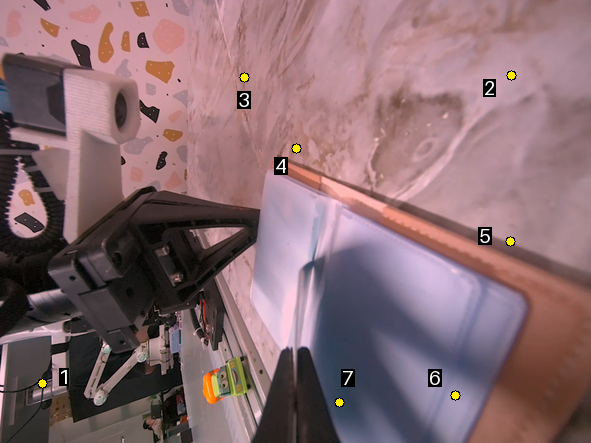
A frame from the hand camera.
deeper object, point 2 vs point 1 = point 1
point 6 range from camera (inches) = 2.7
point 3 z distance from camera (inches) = 8.6
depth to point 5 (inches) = 2.5
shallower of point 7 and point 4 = point 7
